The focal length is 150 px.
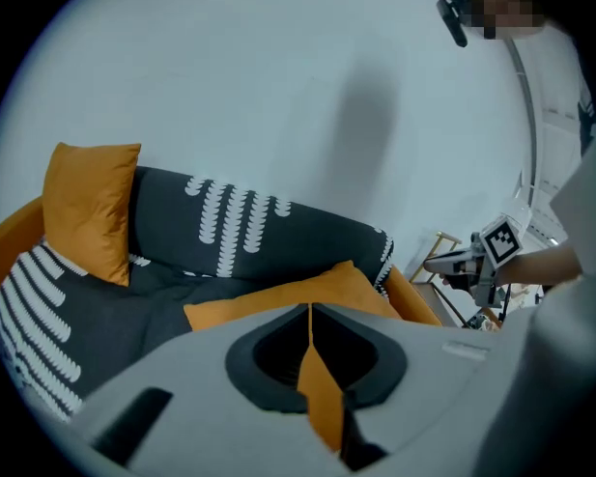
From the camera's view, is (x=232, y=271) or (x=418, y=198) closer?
(x=232, y=271)

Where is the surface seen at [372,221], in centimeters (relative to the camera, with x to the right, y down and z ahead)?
(29.8, -6.7, 53.8)

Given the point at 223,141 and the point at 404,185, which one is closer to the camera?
the point at 223,141

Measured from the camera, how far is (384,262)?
54.9cm

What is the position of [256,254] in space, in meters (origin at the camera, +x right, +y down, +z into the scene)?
(-0.122, 0.047, 0.418)

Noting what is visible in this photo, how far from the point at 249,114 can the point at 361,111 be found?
12.57 inches

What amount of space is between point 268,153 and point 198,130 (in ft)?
0.685

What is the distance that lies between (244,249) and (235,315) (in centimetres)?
19.5

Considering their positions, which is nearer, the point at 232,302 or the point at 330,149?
the point at 232,302

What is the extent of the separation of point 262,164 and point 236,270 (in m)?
0.321

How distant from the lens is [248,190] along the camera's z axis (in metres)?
0.389

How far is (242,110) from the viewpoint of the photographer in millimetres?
291

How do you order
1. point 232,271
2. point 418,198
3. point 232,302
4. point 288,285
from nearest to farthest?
point 232,302
point 288,285
point 232,271
point 418,198

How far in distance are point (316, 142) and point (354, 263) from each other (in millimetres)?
423

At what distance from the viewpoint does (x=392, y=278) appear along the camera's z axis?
527 millimetres

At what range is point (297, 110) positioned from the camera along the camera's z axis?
309 mm

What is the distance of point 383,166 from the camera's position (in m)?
0.419

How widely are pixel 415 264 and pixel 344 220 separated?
2.257ft

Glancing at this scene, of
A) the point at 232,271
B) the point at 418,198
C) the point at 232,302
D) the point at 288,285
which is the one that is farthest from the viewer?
the point at 418,198

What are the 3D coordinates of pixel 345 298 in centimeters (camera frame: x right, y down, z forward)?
(11.7, 15.2, 33.8)

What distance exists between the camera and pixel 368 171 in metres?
0.425

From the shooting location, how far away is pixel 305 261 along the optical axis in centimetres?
46.2

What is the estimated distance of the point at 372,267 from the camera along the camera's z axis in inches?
21.11
